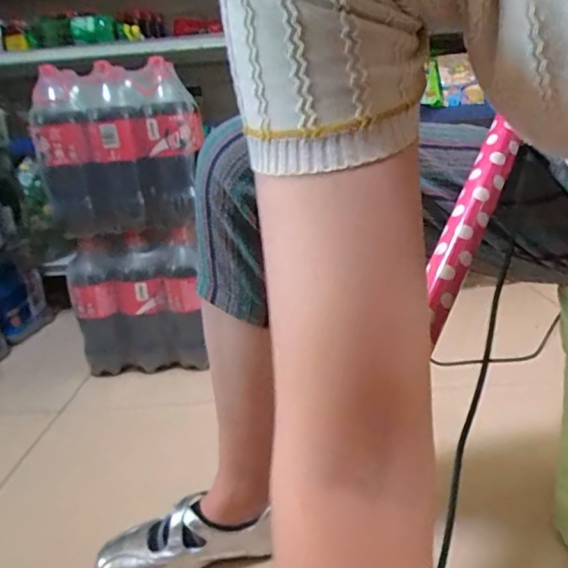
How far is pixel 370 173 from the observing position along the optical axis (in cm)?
21.0

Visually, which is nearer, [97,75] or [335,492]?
[335,492]

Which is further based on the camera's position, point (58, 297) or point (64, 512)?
point (58, 297)

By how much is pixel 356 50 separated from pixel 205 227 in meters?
0.309

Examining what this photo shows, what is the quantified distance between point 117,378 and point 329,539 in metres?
0.959

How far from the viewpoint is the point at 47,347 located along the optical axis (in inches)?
53.63

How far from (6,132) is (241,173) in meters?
1.400

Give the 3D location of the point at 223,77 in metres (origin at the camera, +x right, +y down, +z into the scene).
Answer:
(-0.220, -0.752, 1.784)

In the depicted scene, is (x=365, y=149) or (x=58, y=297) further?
(x=58, y=297)

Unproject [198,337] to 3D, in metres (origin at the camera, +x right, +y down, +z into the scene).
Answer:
(-0.194, 0.121, 1.110)

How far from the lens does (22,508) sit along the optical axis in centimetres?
78.2

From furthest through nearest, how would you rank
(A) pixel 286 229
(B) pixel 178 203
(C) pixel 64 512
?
(B) pixel 178 203 > (C) pixel 64 512 > (A) pixel 286 229

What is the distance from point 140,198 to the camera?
1040 mm

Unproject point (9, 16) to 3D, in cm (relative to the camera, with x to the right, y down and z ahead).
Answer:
(-107.9, -105.1, 192.3)

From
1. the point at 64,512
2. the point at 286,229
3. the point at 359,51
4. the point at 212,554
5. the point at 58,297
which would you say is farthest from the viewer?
the point at 58,297

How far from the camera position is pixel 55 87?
103.3 cm

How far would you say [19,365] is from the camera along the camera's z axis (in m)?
1.226

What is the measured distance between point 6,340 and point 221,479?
0.854 m

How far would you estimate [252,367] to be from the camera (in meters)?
0.533

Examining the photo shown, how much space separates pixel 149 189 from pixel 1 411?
56.5cm

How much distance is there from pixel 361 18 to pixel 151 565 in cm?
63.4

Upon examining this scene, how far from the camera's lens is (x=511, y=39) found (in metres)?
0.199

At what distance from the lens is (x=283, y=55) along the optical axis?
0.206 m
